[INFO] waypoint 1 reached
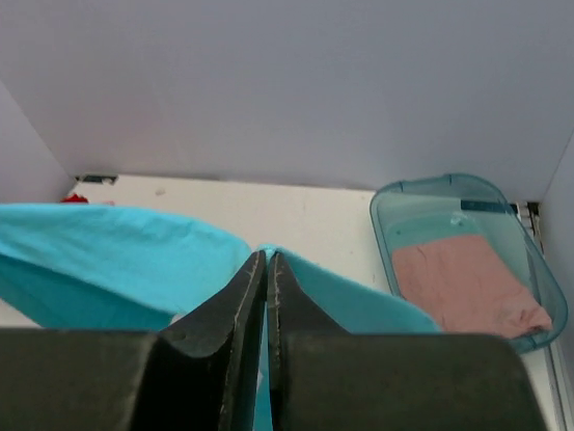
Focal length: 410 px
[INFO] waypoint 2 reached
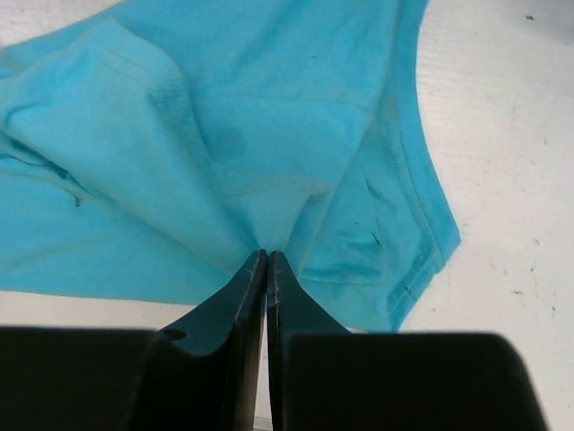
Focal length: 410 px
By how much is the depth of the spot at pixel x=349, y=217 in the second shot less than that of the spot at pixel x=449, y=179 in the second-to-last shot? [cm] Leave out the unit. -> 55.3
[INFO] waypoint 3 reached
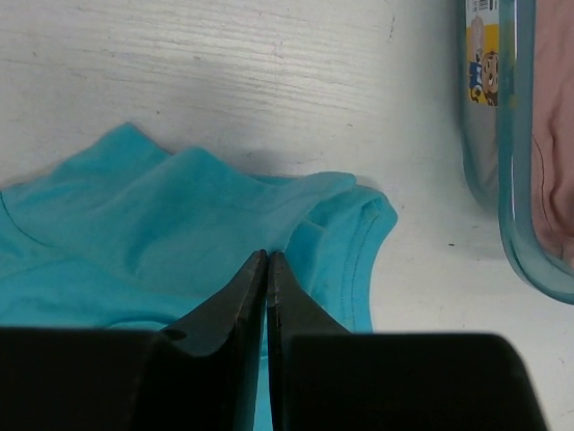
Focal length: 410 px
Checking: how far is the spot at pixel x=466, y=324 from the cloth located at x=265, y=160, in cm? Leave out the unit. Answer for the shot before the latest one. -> 18.0
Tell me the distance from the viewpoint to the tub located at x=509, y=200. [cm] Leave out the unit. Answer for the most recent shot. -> 19.7
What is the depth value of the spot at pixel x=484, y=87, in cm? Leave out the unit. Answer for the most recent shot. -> 22.1
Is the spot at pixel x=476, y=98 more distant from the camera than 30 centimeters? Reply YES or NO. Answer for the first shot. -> YES
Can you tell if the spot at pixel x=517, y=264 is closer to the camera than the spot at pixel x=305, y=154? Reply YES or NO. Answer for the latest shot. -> YES
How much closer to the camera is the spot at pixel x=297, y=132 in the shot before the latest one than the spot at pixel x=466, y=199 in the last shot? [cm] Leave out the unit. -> 4.9
